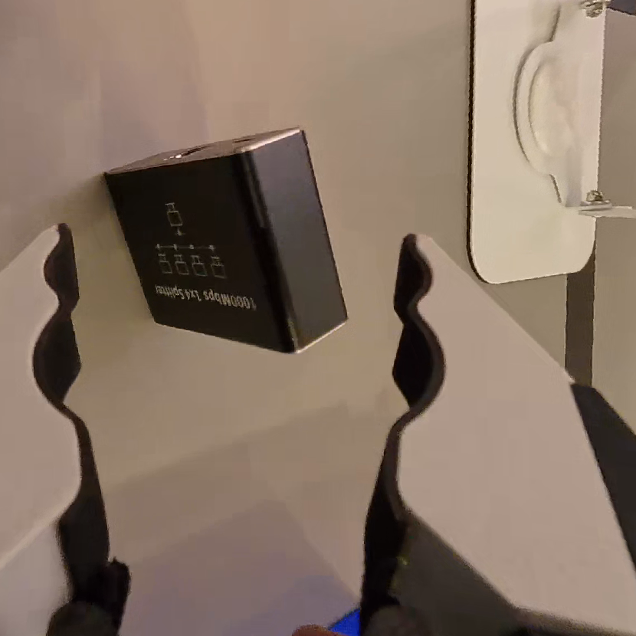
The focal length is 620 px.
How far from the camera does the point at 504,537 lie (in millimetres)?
73

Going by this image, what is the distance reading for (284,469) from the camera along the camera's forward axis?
0.999 feet

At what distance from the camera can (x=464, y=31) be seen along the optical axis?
1.215 ft

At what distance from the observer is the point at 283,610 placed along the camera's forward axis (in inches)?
12.41

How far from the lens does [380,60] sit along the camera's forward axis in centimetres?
32.2

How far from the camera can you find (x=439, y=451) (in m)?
0.082

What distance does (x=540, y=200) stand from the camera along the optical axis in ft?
1.458
